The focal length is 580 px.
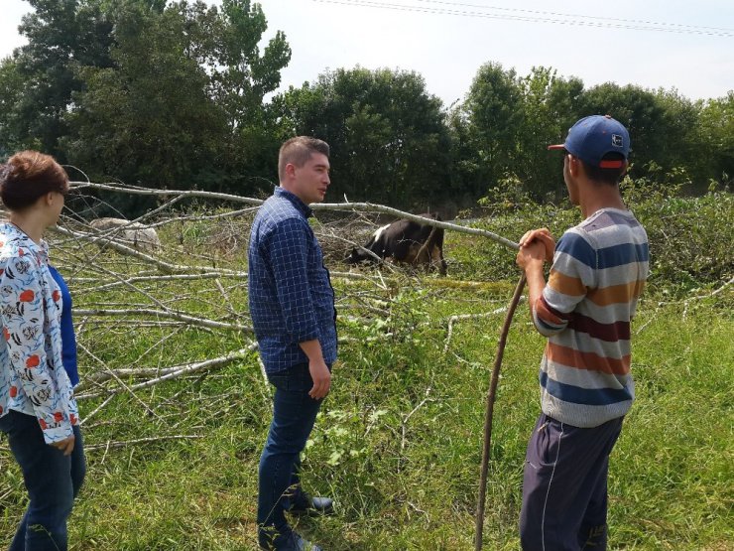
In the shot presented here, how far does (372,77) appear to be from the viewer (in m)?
25.9

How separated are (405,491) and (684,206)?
23.7 feet

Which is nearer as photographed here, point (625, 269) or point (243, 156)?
point (625, 269)

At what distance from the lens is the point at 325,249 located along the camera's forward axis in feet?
27.9

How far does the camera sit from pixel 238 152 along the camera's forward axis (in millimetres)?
23016

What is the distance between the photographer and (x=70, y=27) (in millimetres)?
23516

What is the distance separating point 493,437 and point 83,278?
11.7 feet

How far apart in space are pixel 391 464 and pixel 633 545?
122 centimetres

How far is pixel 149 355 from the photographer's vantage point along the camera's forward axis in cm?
451

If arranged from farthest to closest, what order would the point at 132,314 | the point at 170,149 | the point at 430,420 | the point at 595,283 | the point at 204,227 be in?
the point at 170,149 → the point at 204,227 → the point at 132,314 → the point at 430,420 → the point at 595,283

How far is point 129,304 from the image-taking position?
14.9 ft

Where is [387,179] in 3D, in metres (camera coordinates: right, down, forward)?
(0.89, -4.22, 25.59)

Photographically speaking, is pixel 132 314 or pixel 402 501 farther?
pixel 132 314

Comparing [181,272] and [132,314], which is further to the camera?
[181,272]

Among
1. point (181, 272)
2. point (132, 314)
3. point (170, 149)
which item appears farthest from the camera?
point (170, 149)

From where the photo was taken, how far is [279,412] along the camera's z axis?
2398 millimetres

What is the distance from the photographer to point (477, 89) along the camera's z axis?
27.5 metres

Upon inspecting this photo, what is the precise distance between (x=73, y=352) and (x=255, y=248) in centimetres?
76

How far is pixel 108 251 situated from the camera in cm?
618

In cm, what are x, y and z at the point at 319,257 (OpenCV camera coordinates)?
(-19, -7, 238)

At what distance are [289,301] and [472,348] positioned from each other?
2.70 meters

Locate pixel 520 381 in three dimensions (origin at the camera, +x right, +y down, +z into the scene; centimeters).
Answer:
(104, 72, 396)

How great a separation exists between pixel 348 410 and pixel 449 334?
3.96ft
